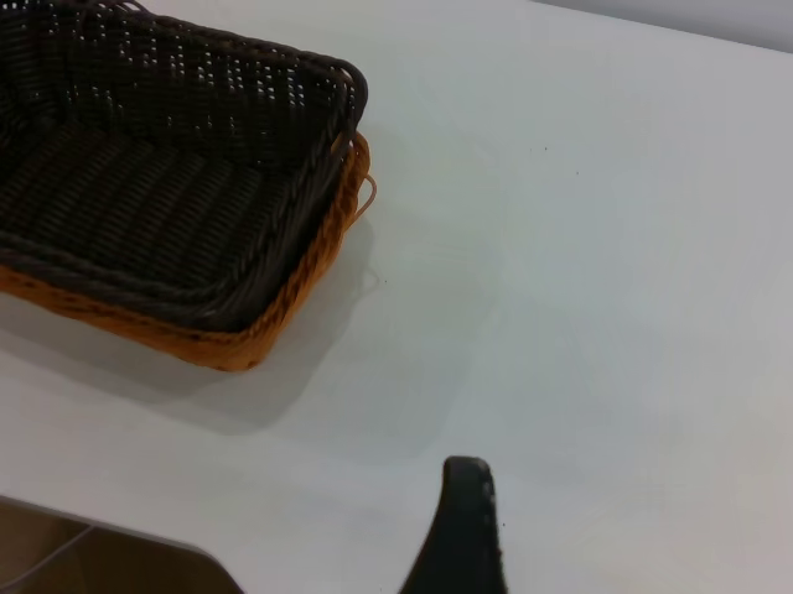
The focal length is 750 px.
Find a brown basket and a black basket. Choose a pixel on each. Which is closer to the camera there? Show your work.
Brown basket: at (268, 328), depth ≈ 43.2 cm
Black basket: at (149, 186), depth ≈ 55.2 cm
Compare the depths: 43.2 < 55.2
Answer: brown basket
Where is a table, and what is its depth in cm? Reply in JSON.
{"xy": [596, 223], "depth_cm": 60.6}
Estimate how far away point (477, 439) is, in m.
0.503
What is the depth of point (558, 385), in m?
0.527
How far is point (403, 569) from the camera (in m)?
0.458
